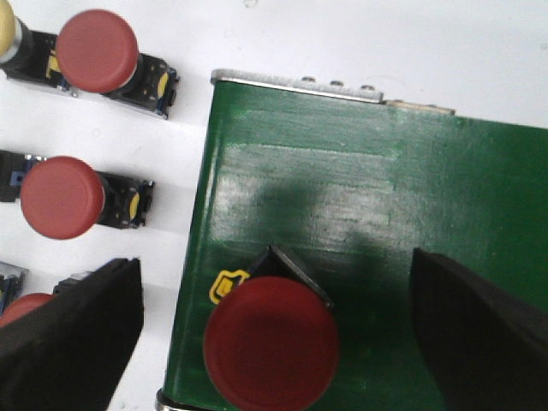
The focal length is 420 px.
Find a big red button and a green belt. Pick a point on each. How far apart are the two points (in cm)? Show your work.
Big red button: pixel (271, 345), depth ≈ 12.0 cm
Green belt: pixel (385, 197), depth ≈ 19.0 cm
Difference in the image plane ≈ 6.5 cm
Depth difference = 19.0 - 12.0 = 7.0 cm
Straight-line distance = √(difference in the image plane² + depth difference²) = √(6.5² + 7.0²) = 9.6 cm
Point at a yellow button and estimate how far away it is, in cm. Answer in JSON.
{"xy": [7, 32], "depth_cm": 19.9}
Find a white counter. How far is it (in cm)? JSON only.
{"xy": [282, 35], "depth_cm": 26.6}
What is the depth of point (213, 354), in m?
0.12
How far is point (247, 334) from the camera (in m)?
0.12
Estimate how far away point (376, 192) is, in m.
0.19
